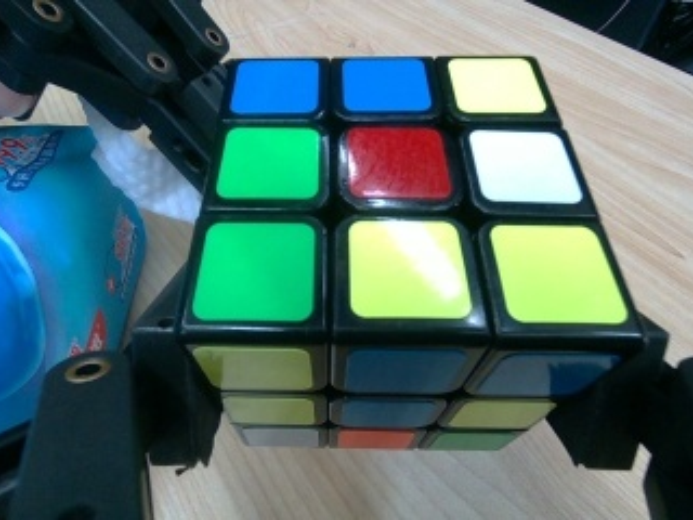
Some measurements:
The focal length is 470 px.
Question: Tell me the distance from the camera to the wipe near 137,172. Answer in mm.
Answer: 117

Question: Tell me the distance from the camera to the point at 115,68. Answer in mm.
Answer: 98

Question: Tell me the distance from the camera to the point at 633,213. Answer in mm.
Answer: 258

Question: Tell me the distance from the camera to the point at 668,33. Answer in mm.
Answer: 1488

